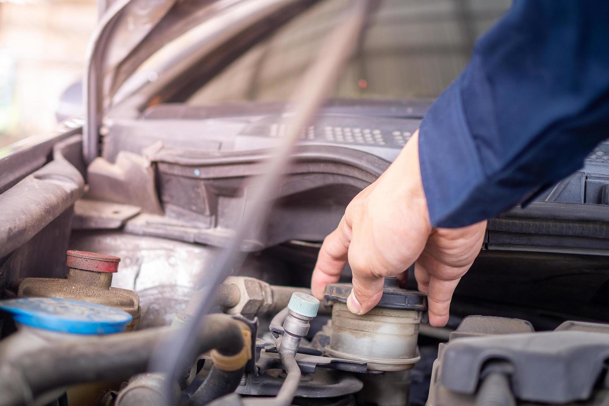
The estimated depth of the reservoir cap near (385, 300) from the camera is 48.2 cm.
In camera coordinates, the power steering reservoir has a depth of 48.8 cm.
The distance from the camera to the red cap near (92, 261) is 46.8 cm.
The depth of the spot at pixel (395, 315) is 48.7 cm.
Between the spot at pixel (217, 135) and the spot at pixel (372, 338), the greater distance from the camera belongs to the spot at pixel (217, 135).
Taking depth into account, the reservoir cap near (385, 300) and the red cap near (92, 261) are 20.3 cm apart.
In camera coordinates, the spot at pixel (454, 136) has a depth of 37.7 cm.
